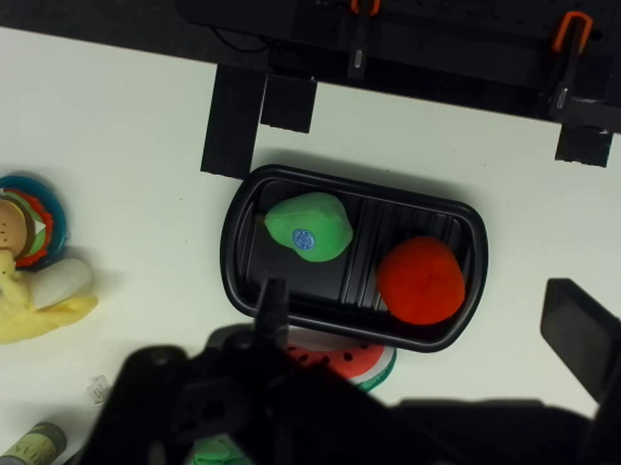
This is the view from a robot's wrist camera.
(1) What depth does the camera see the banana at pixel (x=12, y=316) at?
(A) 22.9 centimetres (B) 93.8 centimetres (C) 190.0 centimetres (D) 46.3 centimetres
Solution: (D) 46.3 centimetres
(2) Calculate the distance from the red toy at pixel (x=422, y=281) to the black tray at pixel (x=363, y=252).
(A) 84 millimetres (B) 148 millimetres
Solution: (A) 84 millimetres
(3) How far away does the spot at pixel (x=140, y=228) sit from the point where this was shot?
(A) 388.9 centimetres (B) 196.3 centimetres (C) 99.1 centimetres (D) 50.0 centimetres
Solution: (D) 50.0 centimetres
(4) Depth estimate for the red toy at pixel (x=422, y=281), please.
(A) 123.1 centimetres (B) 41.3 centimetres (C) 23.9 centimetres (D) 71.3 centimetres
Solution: (B) 41.3 centimetres
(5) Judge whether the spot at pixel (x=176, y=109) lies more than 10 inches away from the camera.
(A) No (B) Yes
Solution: (B) Yes
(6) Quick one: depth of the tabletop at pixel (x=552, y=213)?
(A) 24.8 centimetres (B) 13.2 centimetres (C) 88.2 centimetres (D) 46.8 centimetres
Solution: (D) 46.8 centimetres
